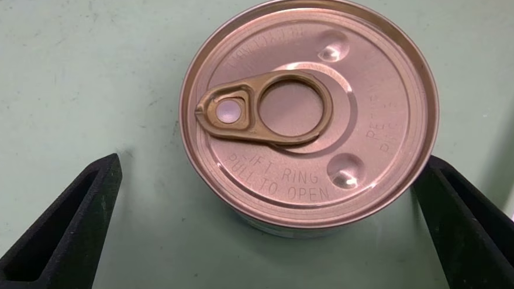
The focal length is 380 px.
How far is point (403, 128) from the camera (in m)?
0.095
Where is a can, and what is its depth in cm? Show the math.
Location: (310, 102)
Edge pixels: (191, 162), (426, 62)
Span in pixels = sqrt((426 - 191)^2 + (162 - 62)^2) = 255 px
True span: about 6.6 cm
Distance = focal length * true span / span in pixels = 380 * 6.6 / 255 = 9.8 cm
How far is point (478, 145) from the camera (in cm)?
12.7
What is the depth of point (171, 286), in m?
0.127
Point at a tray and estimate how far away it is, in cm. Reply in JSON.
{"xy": [21, 64], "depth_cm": 15.7}
